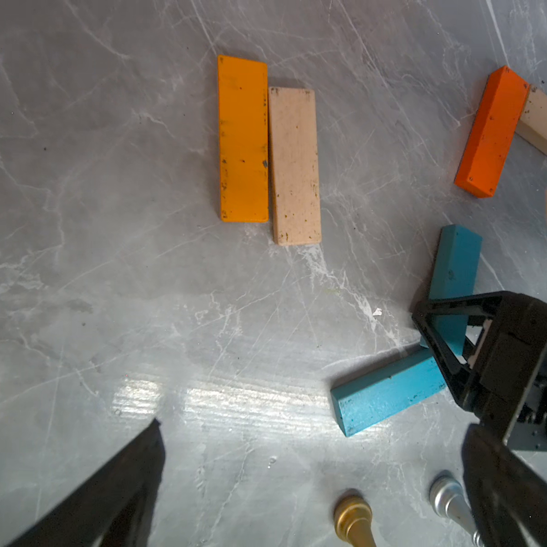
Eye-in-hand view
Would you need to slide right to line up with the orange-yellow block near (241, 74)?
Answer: no
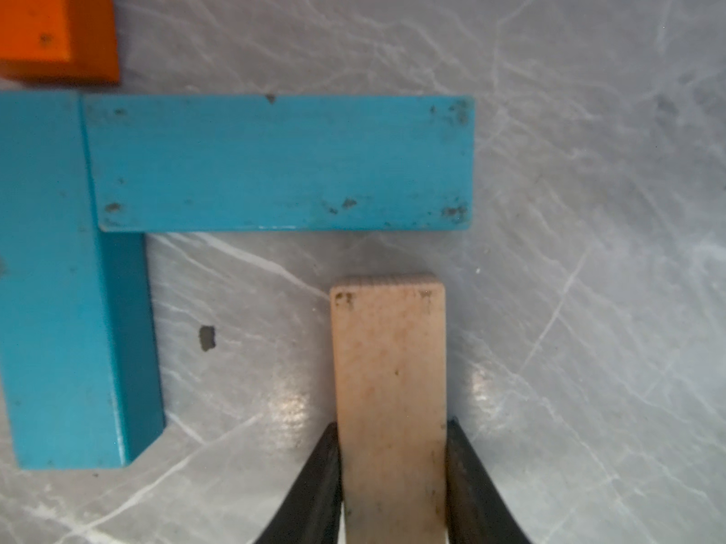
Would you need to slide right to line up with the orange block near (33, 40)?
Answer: no
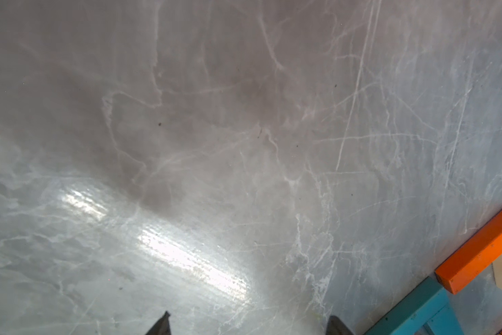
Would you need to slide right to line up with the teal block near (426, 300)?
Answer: yes
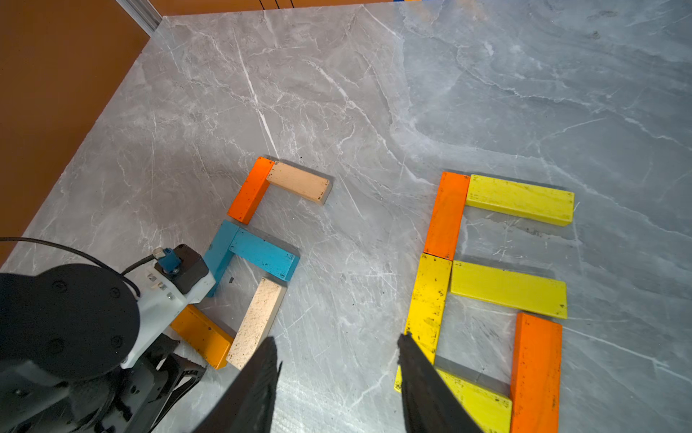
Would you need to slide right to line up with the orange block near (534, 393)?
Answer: yes
